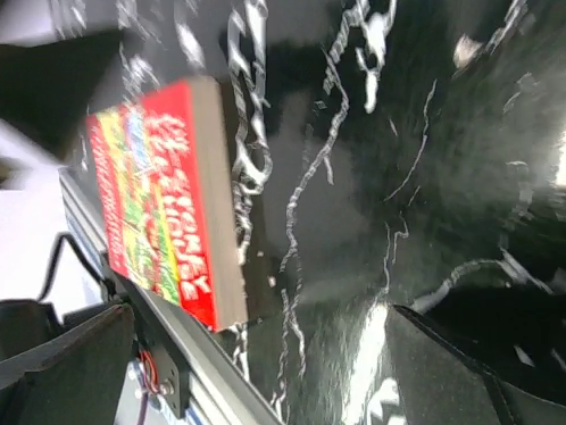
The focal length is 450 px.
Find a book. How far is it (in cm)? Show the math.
Pixel: (159, 150)
Edges: (151, 94), (182, 307)
Size in the image = sqrt((182 - 151)^2 + (307 - 94)^2) = 215 px
True size ≈ 12.8 cm
Distance = focal length * true size / size in the image = 450 * 12.8 / 215 = 26.8 cm
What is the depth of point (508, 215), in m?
0.114
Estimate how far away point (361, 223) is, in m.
0.159
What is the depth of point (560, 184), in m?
0.102
